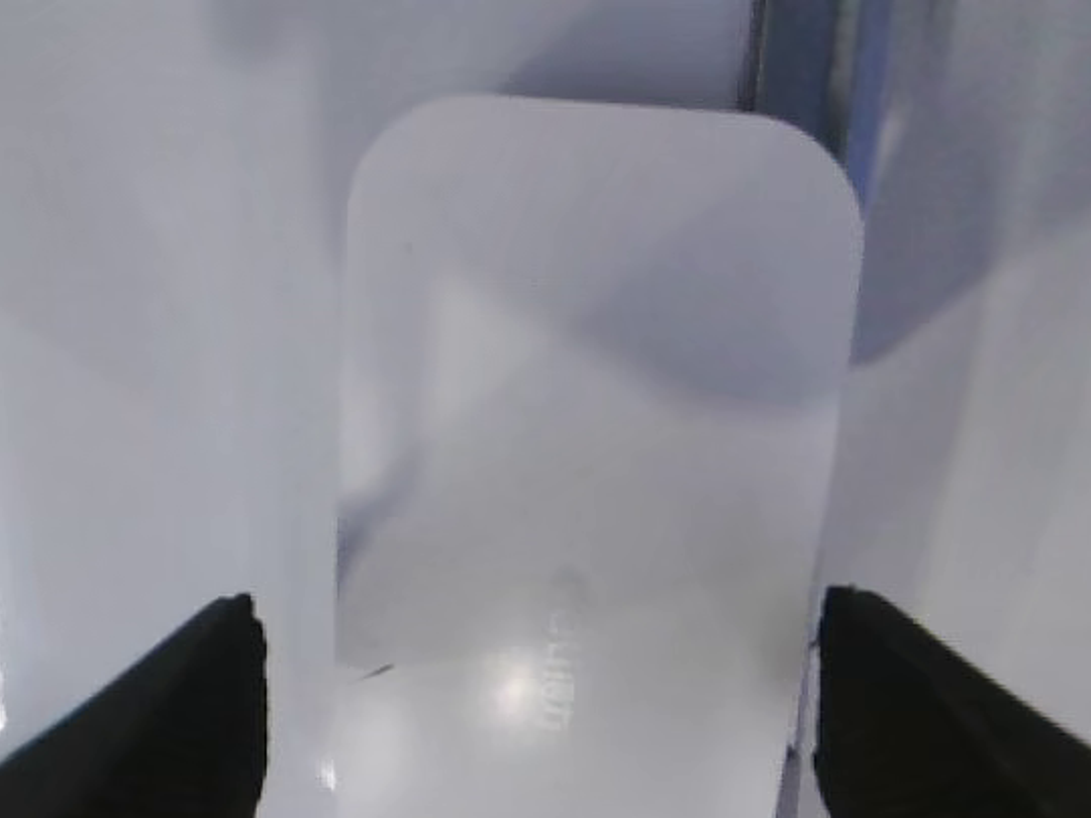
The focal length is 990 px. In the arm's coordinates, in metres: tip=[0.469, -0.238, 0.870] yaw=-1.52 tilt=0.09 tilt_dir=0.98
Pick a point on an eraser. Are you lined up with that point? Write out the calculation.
Eraser: at (594, 404)
Spot straight below the gripper: (539, 619)
Error right in the picture ≈ 0.006 m
Error up in the picture ≈ 0.029 m
Picture right, in the arm's axes = (cos(yaw), sin(yaw)) = (cos(-1.52), sin(-1.52)) = (0.051, -0.999)
Picture up, in the arm's axes = (-sin(yaw), cos(yaw)) = (0.999, 0.051)
Move = error right · picture right + error up · picture up = 0.006 · (0.051, -0.999) + 0.029 · (0.999, 0.051) = (0.029, -0.005) m
Goal = tip + move = (0.469, -0.238) + (0.029, -0.005) = (0.498, -0.243) m
Distance to move = √(0.029² + (-0.005)²) = 0.029 m
Lined up (within 0.02 m)? 0.029 ≥ 0.02, so no
